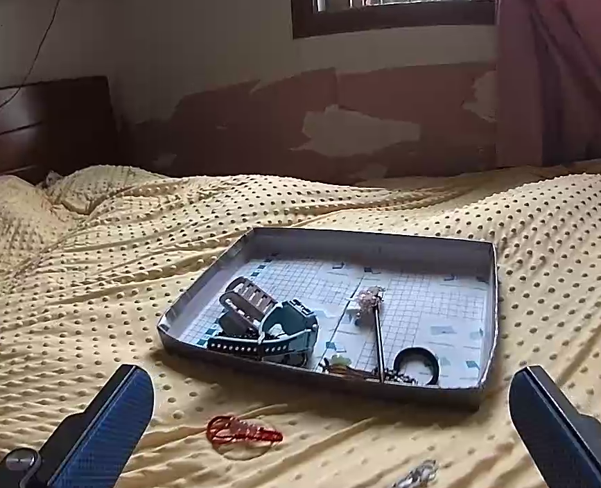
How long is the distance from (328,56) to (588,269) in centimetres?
106.3

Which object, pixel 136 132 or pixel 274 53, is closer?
pixel 274 53

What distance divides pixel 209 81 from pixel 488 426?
1.45 m

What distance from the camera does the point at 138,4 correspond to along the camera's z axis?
1.46 meters

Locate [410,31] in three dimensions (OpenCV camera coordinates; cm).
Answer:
(31.5, -62.8, 111.7)

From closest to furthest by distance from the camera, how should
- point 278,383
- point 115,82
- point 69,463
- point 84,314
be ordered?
point 69,463
point 278,383
point 84,314
point 115,82

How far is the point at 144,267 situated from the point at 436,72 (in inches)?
38.17

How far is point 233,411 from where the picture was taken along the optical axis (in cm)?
35.9

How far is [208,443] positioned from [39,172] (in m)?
1.37

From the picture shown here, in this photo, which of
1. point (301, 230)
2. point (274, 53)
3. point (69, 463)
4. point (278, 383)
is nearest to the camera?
point (69, 463)

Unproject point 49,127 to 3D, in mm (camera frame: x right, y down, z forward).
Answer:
(-932, -425, 1340)

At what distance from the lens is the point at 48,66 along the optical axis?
131.9 centimetres

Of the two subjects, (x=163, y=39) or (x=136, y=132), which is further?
(x=136, y=132)

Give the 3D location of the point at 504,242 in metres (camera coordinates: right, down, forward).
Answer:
(0.266, -0.002, 0.513)

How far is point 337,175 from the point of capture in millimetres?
1366

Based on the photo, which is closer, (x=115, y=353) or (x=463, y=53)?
(x=115, y=353)

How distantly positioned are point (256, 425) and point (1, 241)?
726 millimetres

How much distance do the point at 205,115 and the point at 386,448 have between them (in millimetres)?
1428

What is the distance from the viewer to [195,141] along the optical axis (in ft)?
5.12

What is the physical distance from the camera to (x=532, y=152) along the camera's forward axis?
997 millimetres

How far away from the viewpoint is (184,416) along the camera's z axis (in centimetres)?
35.2

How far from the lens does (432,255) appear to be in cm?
53.0

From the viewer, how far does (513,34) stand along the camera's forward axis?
952 millimetres
